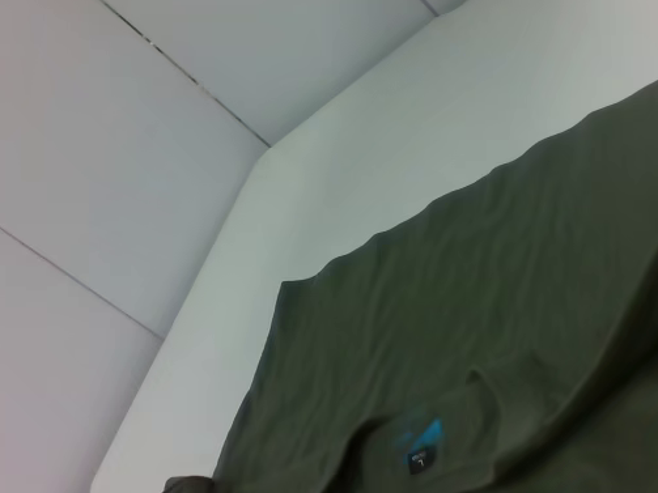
Is the shirt at column 510, row 323 less than 40 in from the camera? Yes
How far from the camera would you say point column 598, row 209 is? The camera's distance to point column 598, row 209 comes out to 18.9 in.
So how far away from us is the label at column 419, row 438 in this picture? The camera sees the label at column 419, row 438 at a depth of 18.6 in.
What's the range from the camera to point column 166, row 45? The range from the camera to point column 166, row 45 is 44.7 in.
i need the depth for point column 232, row 426 From the lens, point column 232, row 426 is about 26.7 in away.
